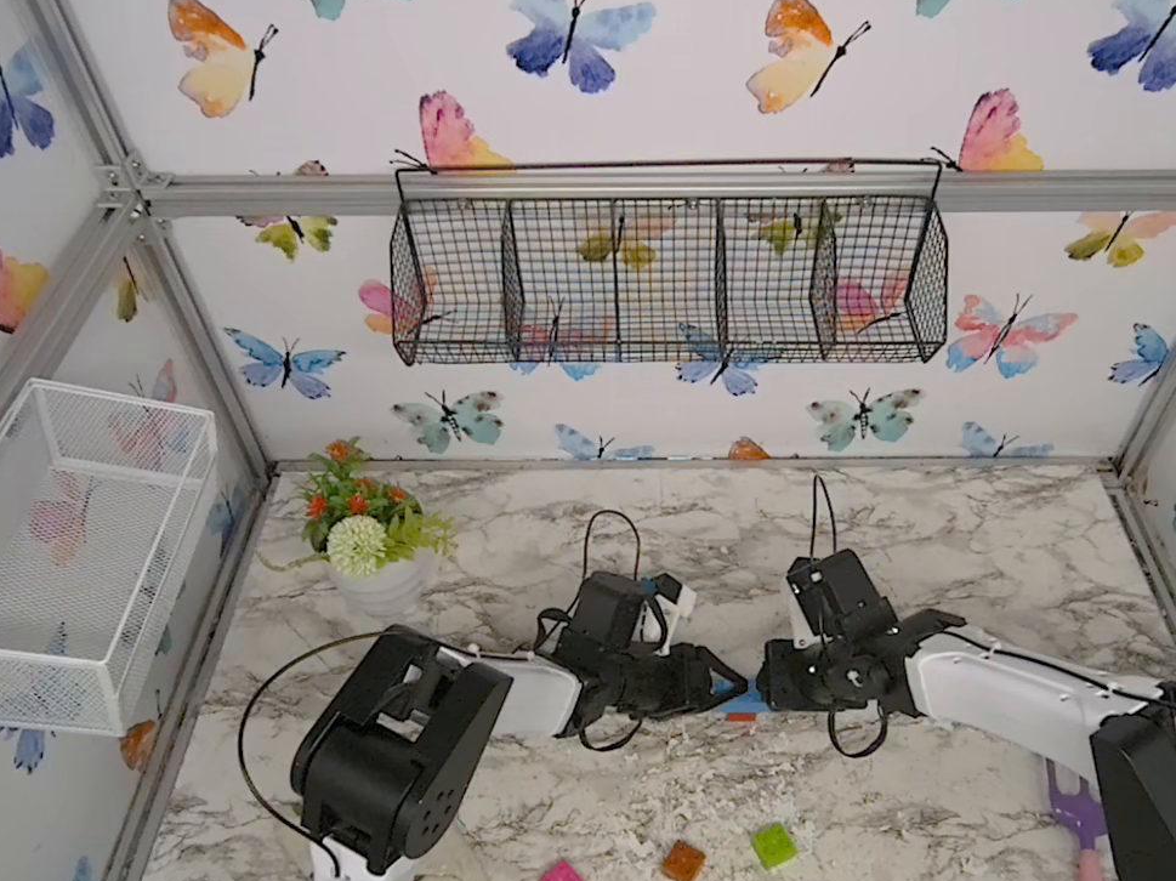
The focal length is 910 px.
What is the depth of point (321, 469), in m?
1.00
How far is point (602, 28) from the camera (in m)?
0.85
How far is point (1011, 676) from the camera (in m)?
0.60
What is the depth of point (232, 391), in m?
1.15
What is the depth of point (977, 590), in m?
1.11
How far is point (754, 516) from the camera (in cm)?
118.7
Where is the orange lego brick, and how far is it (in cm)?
(682, 863), 87.5 cm
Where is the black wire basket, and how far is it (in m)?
(664, 260), 0.991 m
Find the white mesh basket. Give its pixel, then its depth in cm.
(68, 540), 89.4 cm
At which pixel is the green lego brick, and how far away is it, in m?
(774, 847), 0.891 m
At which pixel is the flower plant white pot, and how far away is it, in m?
(374, 536), 0.939 m
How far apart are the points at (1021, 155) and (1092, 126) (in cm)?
6.9
